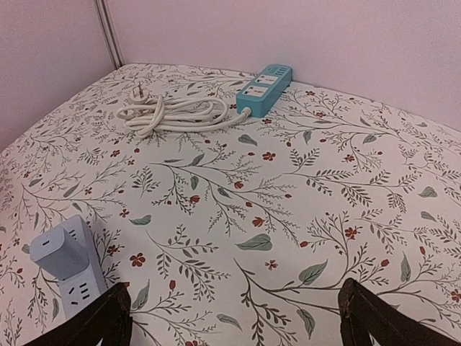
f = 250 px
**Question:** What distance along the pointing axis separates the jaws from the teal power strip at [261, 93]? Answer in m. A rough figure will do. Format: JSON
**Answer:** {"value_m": 0.33}

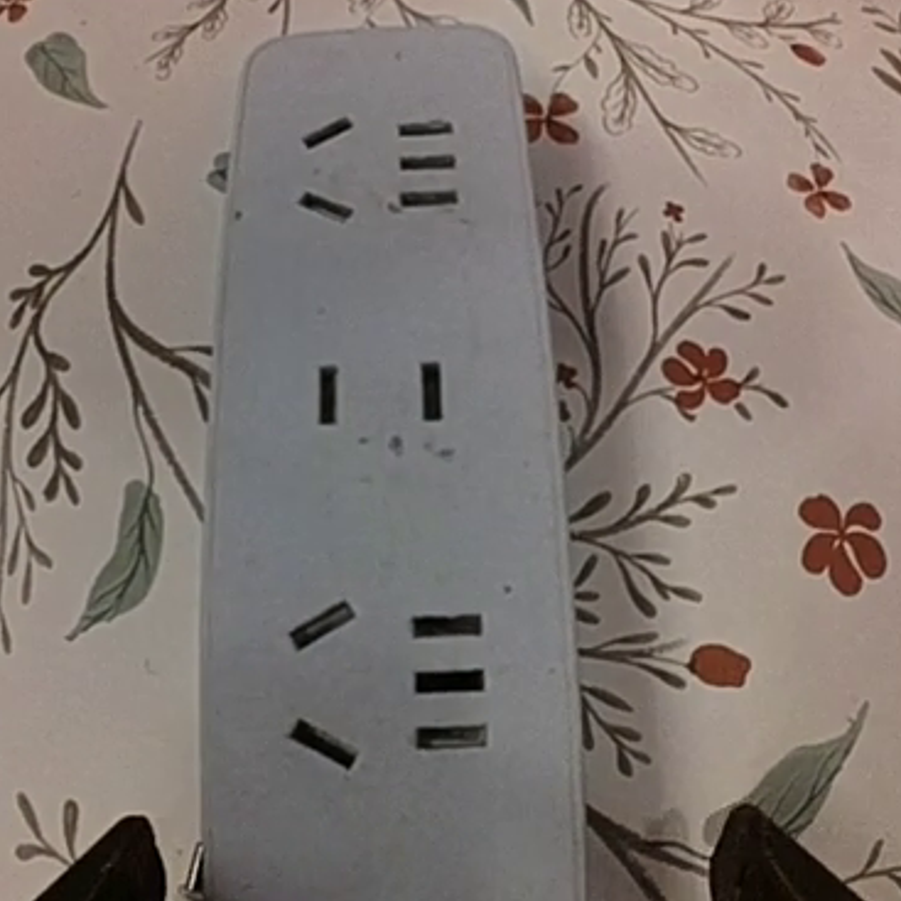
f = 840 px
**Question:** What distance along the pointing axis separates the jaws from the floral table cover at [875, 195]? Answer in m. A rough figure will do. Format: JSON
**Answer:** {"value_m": 0.09}

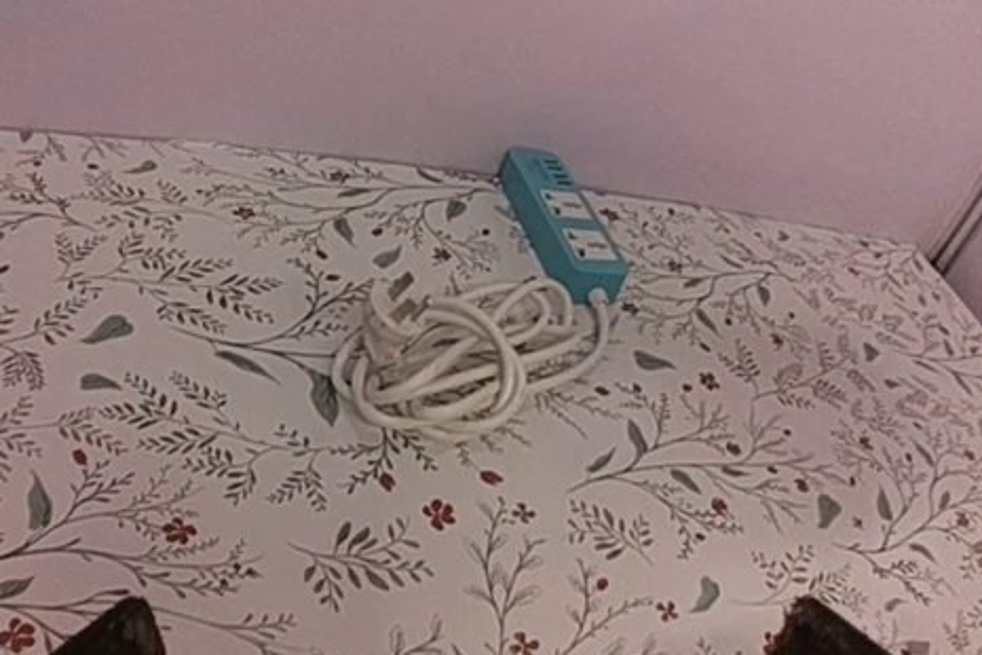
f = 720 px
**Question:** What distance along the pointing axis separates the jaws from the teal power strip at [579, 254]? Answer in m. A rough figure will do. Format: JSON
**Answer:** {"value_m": 0.41}

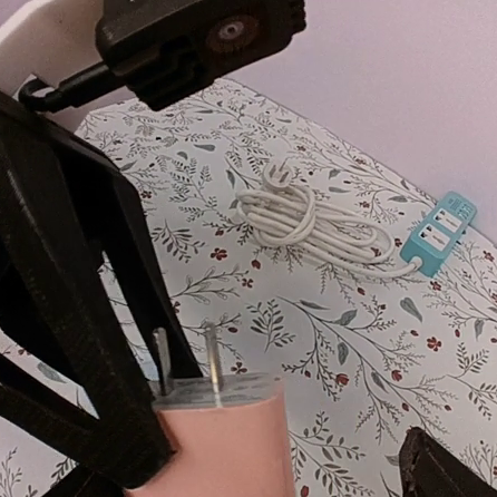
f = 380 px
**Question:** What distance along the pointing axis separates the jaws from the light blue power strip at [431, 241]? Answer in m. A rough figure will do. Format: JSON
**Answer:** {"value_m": 0.31}

